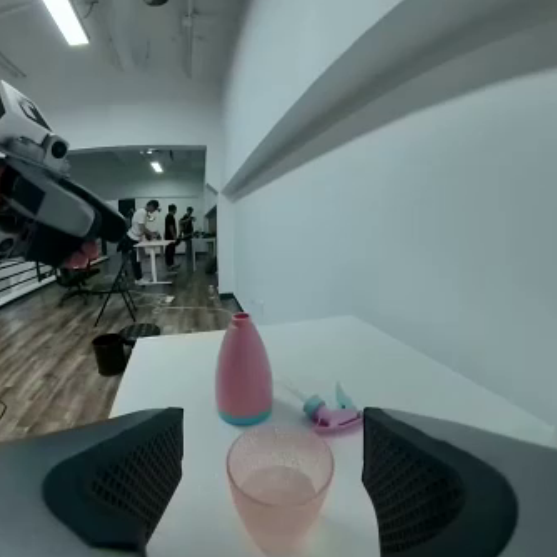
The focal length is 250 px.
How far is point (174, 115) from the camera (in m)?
3.04
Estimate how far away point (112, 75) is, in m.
2.63
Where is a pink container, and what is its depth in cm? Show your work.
Position in the image: (244, 372)
Opposite edges: (217, 369), (269, 369)
Apparent size = 269 - 217 = 52 px
Real size ~ 7.0 cm
Depth = focal length * real size / apparent size = 250 * 7.0 / 52 = 33.7 cm
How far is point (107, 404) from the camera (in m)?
1.42
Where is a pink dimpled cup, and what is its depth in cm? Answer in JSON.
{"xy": [281, 471], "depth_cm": 19.0}
